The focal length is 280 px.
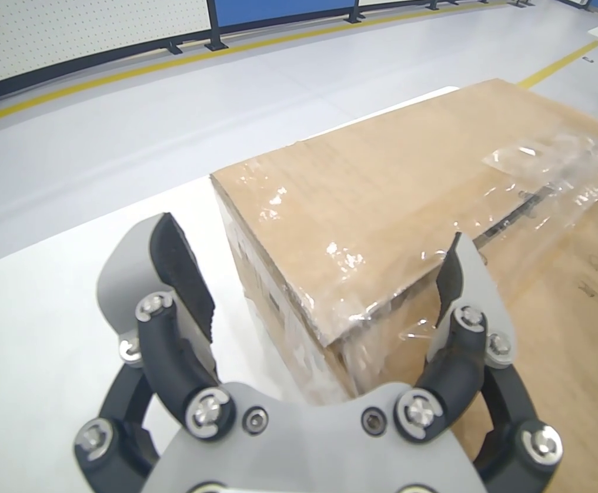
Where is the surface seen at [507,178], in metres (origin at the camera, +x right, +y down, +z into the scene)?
(0.122, -0.039, 0.153)

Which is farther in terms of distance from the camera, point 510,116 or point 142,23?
point 142,23

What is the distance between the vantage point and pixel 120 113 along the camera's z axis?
147.2 centimetres

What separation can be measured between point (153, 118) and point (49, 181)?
572 millimetres

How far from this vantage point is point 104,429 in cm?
7.4

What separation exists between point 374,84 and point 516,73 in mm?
1371

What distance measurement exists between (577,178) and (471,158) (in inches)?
2.69

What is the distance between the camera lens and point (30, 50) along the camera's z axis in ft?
4.719

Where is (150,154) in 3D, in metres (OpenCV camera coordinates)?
(-0.699, -0.432, 1.304)

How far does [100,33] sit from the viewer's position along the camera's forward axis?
1577 millimetres

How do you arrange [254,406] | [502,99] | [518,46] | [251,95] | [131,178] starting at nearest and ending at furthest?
[254,406] → [502,99] → [131,178] → [251,95] → [518,46]

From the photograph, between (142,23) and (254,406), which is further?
(142,23)

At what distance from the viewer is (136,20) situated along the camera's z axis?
1.629m

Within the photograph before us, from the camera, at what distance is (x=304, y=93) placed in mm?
1686

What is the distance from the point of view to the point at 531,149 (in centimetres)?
17.1

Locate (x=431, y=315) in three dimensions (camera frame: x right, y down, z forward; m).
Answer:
(0.053, 0.028, 0.112)

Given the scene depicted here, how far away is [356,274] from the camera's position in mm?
116

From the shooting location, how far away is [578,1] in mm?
3356

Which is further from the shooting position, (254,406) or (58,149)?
(58,149)

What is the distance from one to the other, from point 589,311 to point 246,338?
24.8cm

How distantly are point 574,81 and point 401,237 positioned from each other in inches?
132.52

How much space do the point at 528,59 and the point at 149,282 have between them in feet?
11.688

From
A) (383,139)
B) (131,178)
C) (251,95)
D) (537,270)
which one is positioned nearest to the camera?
(537,270)
